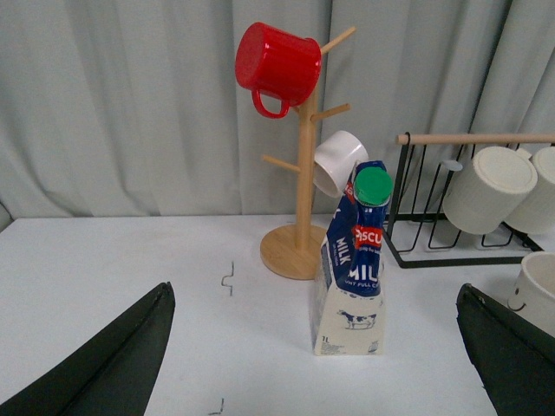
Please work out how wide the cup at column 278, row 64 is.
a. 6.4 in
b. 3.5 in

b. 3.5 in

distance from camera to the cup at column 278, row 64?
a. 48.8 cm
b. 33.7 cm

b. 33.7 cm

